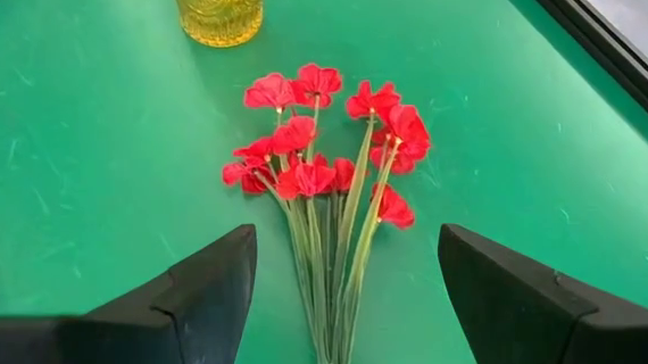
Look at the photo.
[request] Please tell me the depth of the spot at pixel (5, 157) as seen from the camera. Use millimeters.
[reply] 213 millimeters
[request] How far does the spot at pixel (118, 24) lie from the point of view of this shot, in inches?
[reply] 10.3 inches
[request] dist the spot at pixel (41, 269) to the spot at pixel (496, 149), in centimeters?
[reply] 29.4 centimeters
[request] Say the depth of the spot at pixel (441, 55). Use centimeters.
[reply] 29.3 centimeters
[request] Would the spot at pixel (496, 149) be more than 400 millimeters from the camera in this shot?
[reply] No
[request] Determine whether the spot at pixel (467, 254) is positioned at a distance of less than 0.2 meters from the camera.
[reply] Yes
